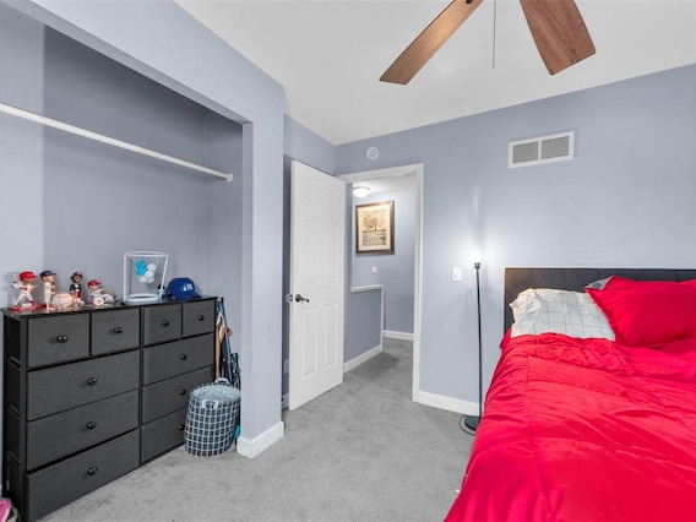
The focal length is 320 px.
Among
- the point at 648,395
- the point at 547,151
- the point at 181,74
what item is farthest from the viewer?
the point at 547,151

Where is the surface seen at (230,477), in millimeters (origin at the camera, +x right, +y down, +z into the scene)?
(-691, 1267, 1852)

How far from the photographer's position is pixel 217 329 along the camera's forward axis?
2440 mm

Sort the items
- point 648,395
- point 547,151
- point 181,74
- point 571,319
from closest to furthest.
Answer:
point 648,395
point 181,74
point 571,319
point 547,151

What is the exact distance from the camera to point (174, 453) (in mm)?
2038

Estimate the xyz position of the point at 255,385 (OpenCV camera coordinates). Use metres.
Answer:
(-0.63, 0.83, 2.13)

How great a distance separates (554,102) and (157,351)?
336 centimetres

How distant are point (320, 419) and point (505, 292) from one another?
1.82 metres

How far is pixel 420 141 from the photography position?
3.09 m

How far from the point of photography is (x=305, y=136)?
10.1ft

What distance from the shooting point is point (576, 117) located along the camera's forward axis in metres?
2.50

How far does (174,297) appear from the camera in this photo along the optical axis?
227 cm

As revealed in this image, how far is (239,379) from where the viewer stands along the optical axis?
7.96ft

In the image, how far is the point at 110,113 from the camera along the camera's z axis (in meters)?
2.06

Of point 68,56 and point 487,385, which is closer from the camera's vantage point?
point 68,56

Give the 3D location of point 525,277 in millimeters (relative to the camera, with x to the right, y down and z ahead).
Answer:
(1369, 129, 2593)

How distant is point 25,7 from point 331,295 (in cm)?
265

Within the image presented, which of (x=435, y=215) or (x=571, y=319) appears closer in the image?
(x=571, y=319)

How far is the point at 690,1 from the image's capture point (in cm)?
171

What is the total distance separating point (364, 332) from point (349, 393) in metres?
1.15

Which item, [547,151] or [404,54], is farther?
[547,151]

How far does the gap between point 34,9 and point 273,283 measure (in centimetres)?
171

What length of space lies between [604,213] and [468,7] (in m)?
1.93
